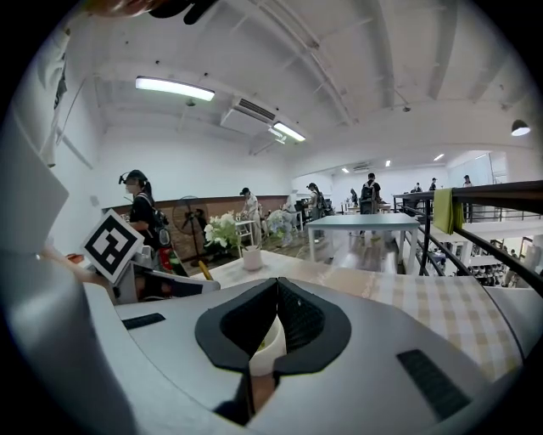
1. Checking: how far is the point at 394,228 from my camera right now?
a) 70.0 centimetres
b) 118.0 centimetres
a
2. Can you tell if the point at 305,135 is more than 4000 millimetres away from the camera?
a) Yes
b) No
b
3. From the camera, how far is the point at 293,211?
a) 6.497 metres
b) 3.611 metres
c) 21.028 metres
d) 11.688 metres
b
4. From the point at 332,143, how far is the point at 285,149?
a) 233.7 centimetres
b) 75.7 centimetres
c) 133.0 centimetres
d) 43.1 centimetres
c
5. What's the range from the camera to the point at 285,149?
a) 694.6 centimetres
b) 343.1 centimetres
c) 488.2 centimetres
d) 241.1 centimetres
b
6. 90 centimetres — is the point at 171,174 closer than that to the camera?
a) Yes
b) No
b
